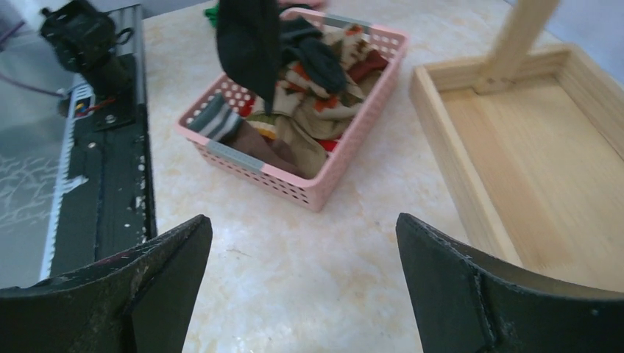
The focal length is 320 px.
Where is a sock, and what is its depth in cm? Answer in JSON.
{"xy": [215, 124], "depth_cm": 42.3}
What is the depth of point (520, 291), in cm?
6.6
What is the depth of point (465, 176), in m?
0.356
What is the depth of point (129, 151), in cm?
48.8
